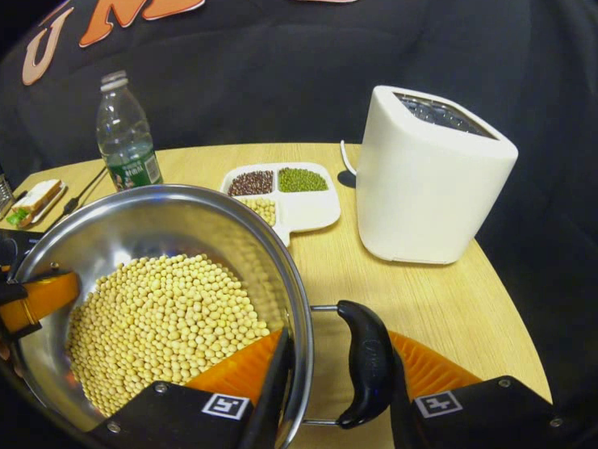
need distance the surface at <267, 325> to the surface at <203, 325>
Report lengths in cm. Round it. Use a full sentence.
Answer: The 3D distance between the surface at <267, 325> and the surface at <203, 325> comes to 5 centimetres.
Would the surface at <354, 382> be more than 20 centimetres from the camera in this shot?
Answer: No
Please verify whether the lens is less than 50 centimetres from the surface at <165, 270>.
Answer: Yes
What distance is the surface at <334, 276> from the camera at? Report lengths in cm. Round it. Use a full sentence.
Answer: Measured from the camera, the surface at <334, 276> is 23 centimetres away.
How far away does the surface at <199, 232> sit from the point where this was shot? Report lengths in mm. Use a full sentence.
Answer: The depth of the surface at <199, 232> is 223 millimetres.
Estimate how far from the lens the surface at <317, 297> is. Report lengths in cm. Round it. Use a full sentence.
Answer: The surface at <317, 297> is at a depth of 21 centimetres.
